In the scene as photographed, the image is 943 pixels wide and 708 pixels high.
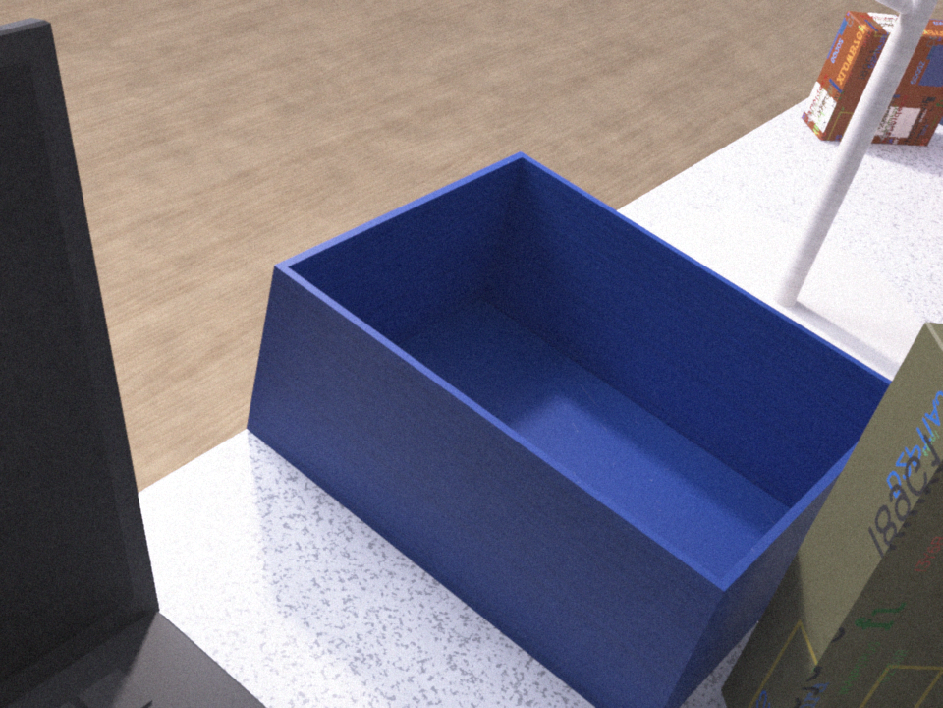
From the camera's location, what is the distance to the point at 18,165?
1.199ft

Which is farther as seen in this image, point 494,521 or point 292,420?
point 292,420

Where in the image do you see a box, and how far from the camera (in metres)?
(855, 71), 0.829 metres

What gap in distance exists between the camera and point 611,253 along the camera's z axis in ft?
1.91

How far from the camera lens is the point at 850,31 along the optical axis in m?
0.83

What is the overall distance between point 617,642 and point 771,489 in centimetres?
15.0

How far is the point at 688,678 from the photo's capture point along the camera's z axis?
0.46 meters

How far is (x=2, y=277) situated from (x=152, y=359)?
1.28 meters

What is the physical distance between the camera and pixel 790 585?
448 millimetres

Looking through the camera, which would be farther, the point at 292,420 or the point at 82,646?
the point at 292,420

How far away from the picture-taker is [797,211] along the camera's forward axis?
0.78 meters

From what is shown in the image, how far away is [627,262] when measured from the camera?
0.58m

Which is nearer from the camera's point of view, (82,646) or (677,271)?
(82,646)

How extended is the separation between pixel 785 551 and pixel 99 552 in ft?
0.76

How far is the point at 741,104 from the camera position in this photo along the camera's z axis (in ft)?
8.35

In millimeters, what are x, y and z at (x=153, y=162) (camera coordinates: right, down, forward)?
(-456, -274, 1951)

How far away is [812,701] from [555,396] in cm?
19.5

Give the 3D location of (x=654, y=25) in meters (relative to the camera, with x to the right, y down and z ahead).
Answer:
(0.369, -0.662, 2.738)
